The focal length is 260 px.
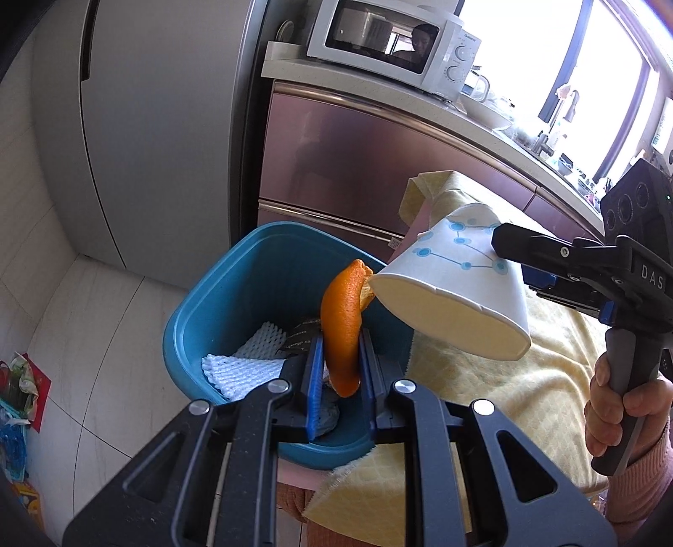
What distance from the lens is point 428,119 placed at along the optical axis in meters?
0.460

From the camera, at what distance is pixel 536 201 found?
0.560 meters

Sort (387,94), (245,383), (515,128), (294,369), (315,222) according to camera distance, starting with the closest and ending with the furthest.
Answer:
(294,369) → (245,383) → (387,94) → (315,222) → (515,128)

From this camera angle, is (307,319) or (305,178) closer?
(307,319)

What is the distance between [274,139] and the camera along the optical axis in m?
0.533

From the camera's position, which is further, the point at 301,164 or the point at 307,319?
the point at 301,164

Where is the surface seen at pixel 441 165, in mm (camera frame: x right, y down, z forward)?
(242, -251, 542)

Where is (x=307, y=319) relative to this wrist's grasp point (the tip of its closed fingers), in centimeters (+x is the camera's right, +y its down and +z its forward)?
(-3.9, 2.3, 18.7)

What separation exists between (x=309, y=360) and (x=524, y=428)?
0.166m

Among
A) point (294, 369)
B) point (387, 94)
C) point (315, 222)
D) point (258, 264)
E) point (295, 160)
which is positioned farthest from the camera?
point (315, 222)

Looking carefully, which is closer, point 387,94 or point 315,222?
point 387,94

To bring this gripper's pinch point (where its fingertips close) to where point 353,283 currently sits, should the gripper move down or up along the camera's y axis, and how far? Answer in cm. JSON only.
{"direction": "up", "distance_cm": 2.9}

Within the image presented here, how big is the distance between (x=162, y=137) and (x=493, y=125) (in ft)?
2.836

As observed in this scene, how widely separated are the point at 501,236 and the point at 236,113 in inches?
20.43

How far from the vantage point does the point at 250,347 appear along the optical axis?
0.952 ft

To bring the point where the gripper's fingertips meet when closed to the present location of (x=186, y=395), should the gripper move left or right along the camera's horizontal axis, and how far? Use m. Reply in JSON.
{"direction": "left", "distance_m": 0.104}

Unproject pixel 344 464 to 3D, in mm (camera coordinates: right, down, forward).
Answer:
(3, 124, 134)

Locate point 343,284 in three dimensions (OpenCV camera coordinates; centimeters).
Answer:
(0.2, 0.6, 12.6)

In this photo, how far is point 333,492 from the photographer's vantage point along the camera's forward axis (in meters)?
0.105

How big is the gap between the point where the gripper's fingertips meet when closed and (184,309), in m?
0.131

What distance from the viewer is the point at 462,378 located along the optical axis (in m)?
0.143

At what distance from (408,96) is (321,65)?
0.230 metres

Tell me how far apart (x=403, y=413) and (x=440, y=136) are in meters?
0.580

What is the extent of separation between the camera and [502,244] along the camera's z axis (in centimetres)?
11.3

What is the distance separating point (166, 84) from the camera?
33.2 cm

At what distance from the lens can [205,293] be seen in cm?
20.3

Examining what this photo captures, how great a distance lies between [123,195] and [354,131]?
0.671 metres
